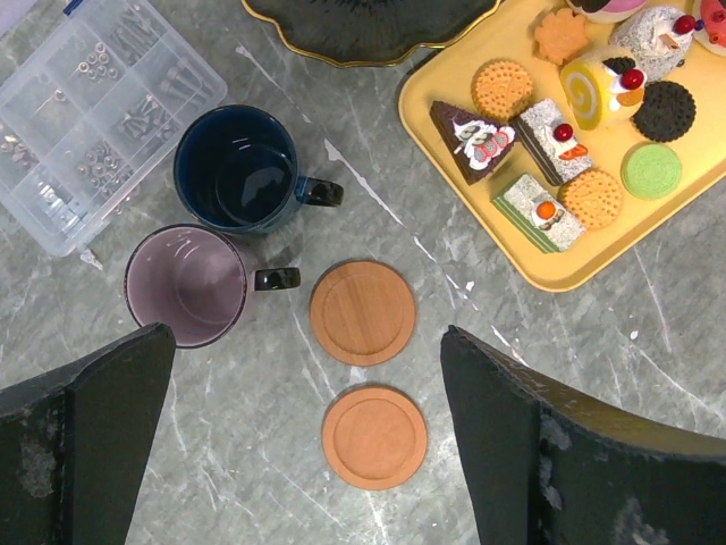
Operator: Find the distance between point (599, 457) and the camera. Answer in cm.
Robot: About 6.7 centimeters.
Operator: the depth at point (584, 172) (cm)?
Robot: Depth: 41.5 centimeters.
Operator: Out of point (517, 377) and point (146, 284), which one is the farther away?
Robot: Point (146, 284) is the farther one.
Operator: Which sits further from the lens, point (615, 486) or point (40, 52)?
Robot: Point (40, 52), I'd say.
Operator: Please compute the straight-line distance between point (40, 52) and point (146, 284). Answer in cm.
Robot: Close to 21.6 centimeters.
